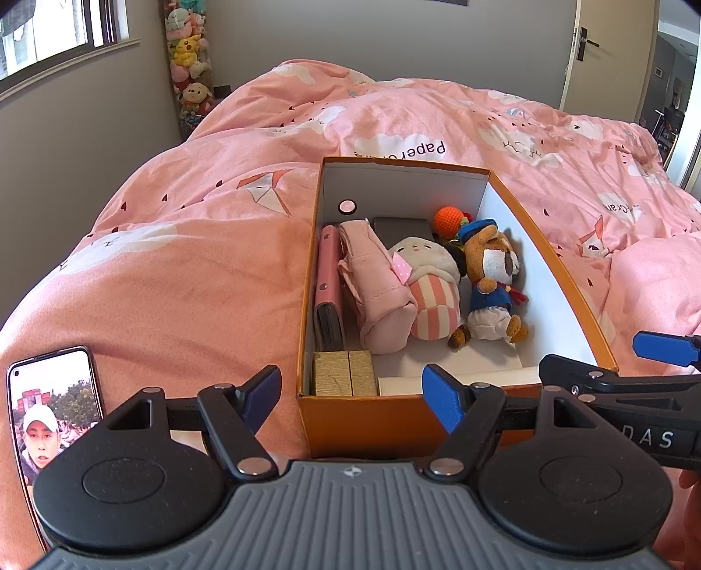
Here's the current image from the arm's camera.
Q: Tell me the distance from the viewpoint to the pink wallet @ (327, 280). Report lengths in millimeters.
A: About 262 mm.
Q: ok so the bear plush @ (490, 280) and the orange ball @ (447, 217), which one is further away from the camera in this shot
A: The orange ball, I'd say.
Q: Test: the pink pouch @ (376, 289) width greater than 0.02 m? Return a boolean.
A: True
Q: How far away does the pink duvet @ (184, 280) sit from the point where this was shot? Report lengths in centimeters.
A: The pink duvet @ (184, 280) sits about 24.8 cm away.
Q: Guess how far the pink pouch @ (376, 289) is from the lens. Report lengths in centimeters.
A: The pink pouch @ (376, 289) sits about 24.5 cm away.
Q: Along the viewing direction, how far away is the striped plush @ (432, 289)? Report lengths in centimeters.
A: It's roughly 28.4 cm from the lens.
